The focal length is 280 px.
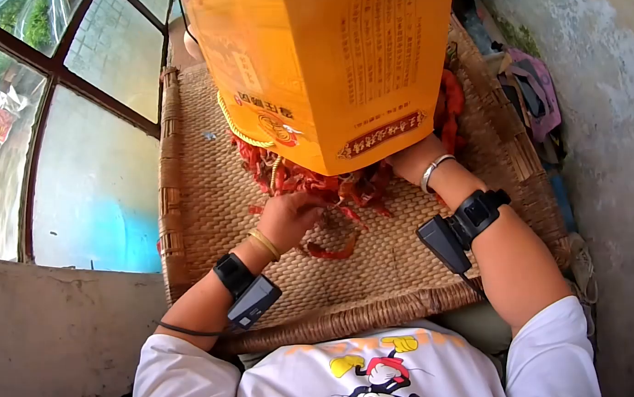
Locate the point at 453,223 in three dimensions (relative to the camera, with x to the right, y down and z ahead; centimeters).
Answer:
(14.5, 2.5, 27.5)

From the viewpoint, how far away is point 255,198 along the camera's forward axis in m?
0.50

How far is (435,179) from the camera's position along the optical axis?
278mm

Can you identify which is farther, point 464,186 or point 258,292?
point 258,292

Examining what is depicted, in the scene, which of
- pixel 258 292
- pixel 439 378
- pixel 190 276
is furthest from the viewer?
pixel 190 276

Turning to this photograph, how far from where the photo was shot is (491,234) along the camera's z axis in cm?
23.7

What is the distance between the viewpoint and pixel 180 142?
51.1cm

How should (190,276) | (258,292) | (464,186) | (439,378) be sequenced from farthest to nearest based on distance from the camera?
(190,276), (258,292), (464,186), (439,378)

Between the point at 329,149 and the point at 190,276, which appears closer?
the point at 329,149

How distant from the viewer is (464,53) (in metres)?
0.37

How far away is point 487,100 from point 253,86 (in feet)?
1.12

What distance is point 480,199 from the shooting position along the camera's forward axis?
0.813 feet

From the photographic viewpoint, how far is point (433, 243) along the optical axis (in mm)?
280

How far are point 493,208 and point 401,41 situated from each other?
17.8 centimetres

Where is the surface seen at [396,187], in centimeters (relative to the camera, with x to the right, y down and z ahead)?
(12.7, -1.8, 44.2)

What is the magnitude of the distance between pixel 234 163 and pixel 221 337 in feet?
1.05

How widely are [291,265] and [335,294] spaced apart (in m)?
0.09

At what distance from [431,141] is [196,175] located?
40.9 centimetres

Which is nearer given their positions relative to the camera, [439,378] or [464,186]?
[439,378]

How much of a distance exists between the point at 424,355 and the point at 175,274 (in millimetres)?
366

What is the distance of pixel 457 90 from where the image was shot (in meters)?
0.40

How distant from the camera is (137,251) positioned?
0.78 metres

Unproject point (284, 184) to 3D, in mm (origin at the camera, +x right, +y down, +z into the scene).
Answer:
(-48, -21, 425)
